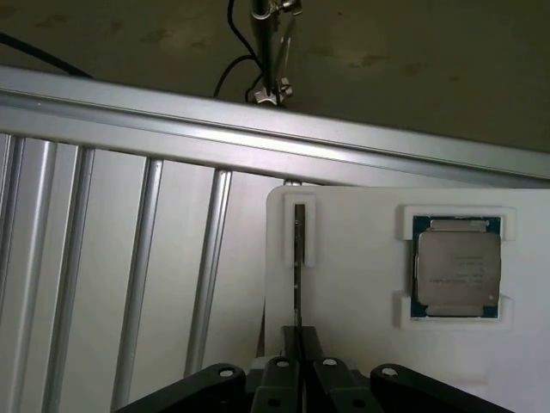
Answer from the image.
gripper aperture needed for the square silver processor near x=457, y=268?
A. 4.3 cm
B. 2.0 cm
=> A
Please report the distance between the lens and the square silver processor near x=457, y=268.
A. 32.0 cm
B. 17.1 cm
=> B
